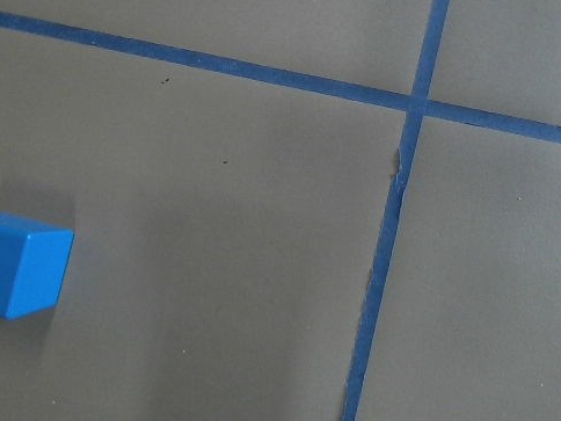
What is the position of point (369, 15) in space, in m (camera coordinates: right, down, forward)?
(0.055, -0.122, 0.328)

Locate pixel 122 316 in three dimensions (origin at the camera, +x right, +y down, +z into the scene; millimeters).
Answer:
(-99, 66, 348)

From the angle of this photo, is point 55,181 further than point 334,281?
Yes

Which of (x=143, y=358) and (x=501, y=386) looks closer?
(x=501, y=386)

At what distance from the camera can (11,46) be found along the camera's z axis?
0.357 m

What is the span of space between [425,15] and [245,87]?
12.1 centimetres

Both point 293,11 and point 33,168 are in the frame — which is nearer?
point 293,11

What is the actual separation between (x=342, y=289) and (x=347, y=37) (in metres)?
0.157

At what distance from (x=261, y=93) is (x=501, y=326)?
0.673 ft

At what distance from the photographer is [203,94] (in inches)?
13.42

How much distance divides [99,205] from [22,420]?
0.145 metres

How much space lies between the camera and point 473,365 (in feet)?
1.052

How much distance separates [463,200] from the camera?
1.053ft

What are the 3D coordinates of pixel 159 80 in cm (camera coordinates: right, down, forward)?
(-7.7, -8.3, 34.5)

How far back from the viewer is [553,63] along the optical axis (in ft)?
1.029

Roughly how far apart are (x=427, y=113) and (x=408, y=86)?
0.020 metres

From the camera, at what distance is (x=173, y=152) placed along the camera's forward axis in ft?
1.127

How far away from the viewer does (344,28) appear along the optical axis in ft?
1.081

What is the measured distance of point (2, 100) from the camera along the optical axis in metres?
0.358

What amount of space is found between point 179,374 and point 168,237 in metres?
0.085

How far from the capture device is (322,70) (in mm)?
331
